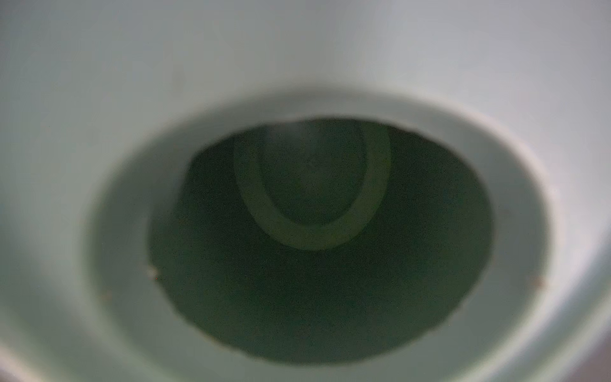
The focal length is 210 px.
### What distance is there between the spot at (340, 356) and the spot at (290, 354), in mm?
14 mm

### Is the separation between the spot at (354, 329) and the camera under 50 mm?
no

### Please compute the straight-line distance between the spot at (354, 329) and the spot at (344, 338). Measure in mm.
4 mm

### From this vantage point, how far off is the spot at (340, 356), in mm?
59 mm

